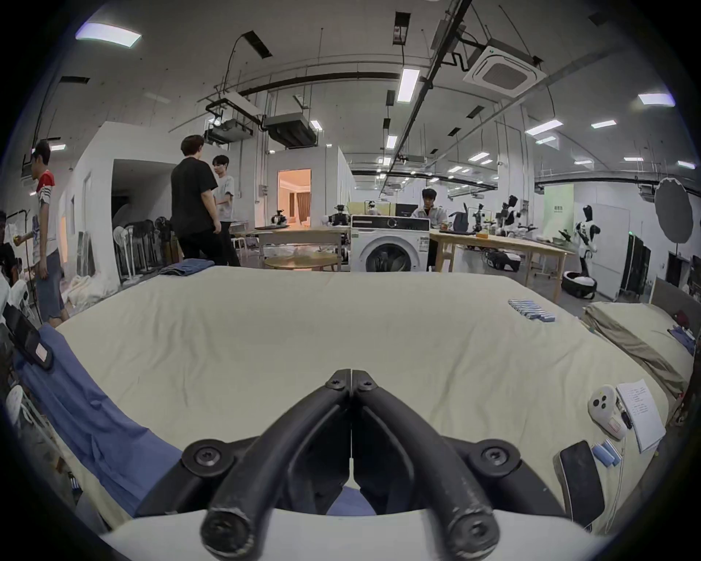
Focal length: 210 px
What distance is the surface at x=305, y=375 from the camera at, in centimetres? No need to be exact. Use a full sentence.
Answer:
The surface at x=305, y=375 lies at roughly 36 centimetres from the camera.
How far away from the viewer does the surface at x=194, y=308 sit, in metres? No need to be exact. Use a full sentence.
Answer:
From where the picture was taken, the surface at x=194, y=308 is about 0.56 metres away.
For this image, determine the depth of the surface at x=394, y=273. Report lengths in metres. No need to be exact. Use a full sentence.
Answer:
In camera coordinates, the surface at x=394, y=273 has a depth of 1.03 metres.
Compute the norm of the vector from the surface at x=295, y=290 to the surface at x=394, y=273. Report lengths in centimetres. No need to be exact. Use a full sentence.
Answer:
Measured point to point, the surface at x=295, y=290 and the surface at x=394, y=273 are 51 centimetres apart.
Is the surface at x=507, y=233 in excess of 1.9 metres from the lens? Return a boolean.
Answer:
true
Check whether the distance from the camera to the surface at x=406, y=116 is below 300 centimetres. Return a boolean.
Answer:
false
